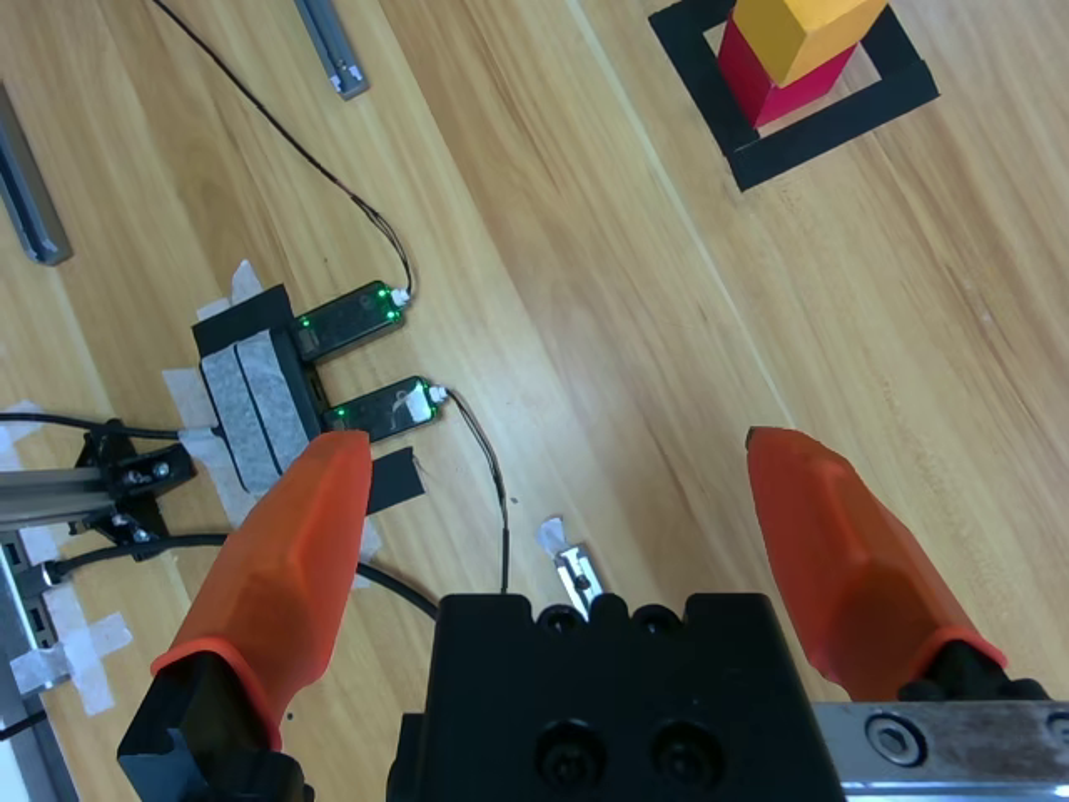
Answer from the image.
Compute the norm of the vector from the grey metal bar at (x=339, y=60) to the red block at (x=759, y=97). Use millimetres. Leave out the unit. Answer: 207
